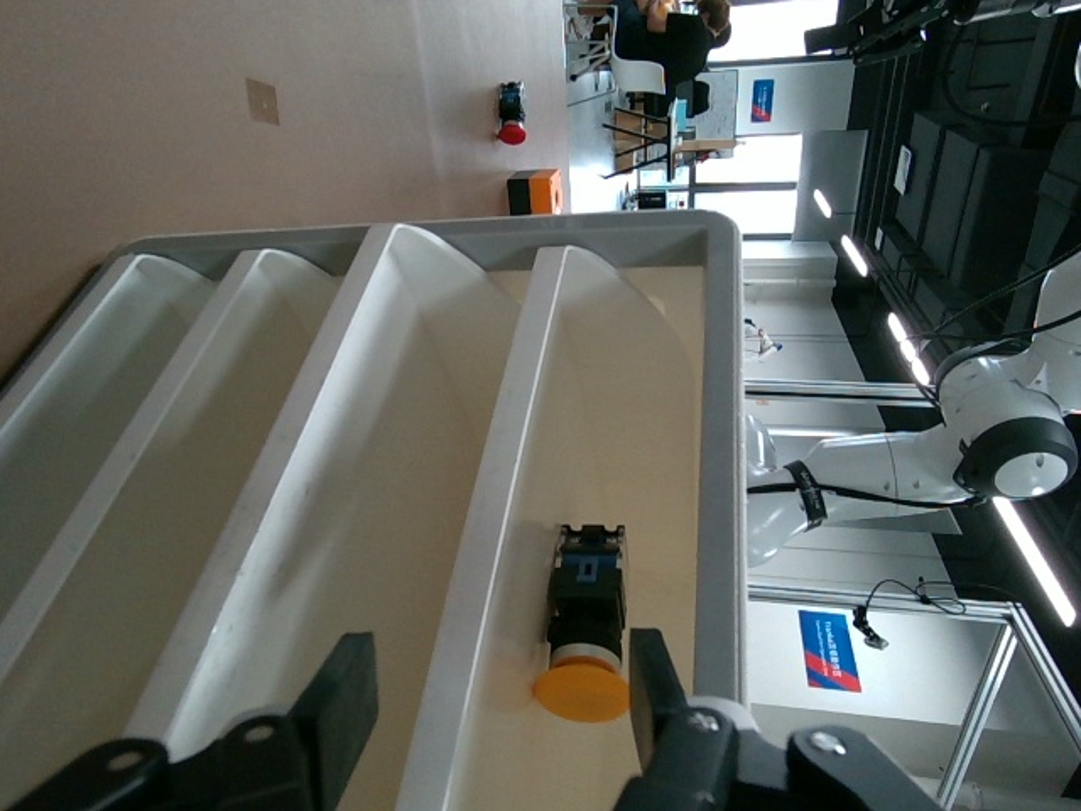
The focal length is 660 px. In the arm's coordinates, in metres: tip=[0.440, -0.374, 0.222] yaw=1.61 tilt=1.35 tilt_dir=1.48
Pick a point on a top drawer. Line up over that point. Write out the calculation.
Top drawer: pixel (507, 558)
Going straight down, the gripper lands at: (474, 657)
Offset right in the picture: about 0.029 m
Offset up in the picture: about 0.014 m
Picture right, in the arm's axes = (cos(yaw), sin(yaw)) = (cos(1.61), sin(1.61)) = (-0.039, 0.999)
Picture up, in the arm's axes = (-sin(yaw), cos(yaw)) = (-0.999, -0.039)
Move = offset right * picture right + offset up * picture up = 0.029 * (-0.039, 0.999) + 0.014 * (-0.999, -0.039) = (-0.015, 0.028) m
Target = tip + move = (0.440, -0.374) + (-0.015, 0.028) = (0.425, -0.346) m
Length of the move = sqrt((-0.015)^2 + 0.028^2) = 0.032 m
Already lined up (within 0.02 m)? 0.032 >= 0.02, so no
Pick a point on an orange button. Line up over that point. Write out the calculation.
Orange button: pixel (583, 636)
Going straight down, the gripper lands at: (474, 657)
Offset right in the picture: about 0.057 m
Offset up in the picture: about -0.026 m (as if seen from straight overhead; perspective puts the point's pixel above the landing spot)
Picture right, in the arm's axes = (cos(yaw), sin(yaw)) = (cos(1.61), sin(1.61)) = (-0.039, 0.999)
Picture up, in the arm's axes = (-sin(yaw), cos(yaw)) = (-0.999, -0.039)
Move = offset right * picture right + offset up * picture up = 0.057 * (-0.039, 0.999) + (-0.026) * (-0.999, -0.039) = (0.024, 0.058) m
Target = tip + move = (0.440, -0.374) + (0.024, 0.058) = (0.464, -0.316) m
Length of the move = sqrt(0.024^2 + 0.058^2) = 0.063 m
Already lined up (within 0.02 m)? 0.063 >= 0.02, so no
